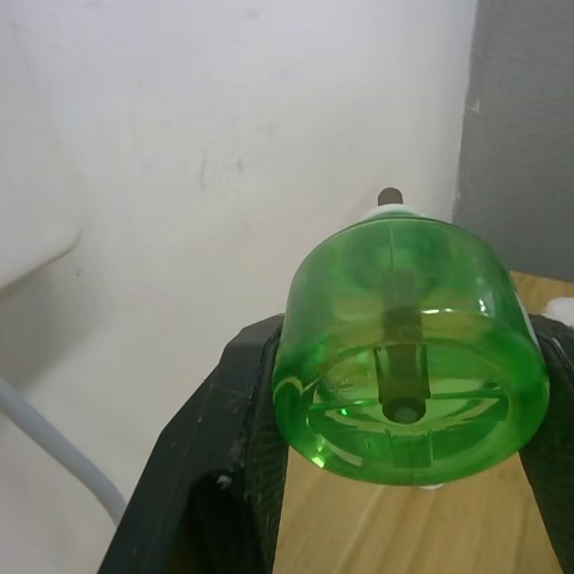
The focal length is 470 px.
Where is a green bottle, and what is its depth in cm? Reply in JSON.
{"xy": [409, 377], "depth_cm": 6.9}
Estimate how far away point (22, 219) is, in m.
0.136
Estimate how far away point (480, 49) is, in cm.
60.5
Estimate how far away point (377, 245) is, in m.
0.077
